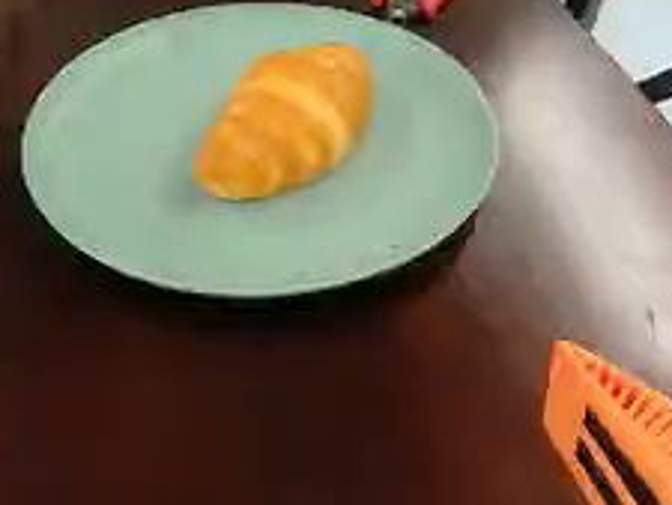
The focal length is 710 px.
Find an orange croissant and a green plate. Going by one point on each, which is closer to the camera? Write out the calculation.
Orange croissant: pixel (294, 115), depth ≈ 35.6 cm
Green plate: pixel (114, 124), depth ≈ 40.5 cm
Depths: 35.6 < 40.5
Answer: orange croissant
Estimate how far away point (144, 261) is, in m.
0.320
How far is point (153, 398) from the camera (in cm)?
28.5
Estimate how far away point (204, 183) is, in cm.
35.2
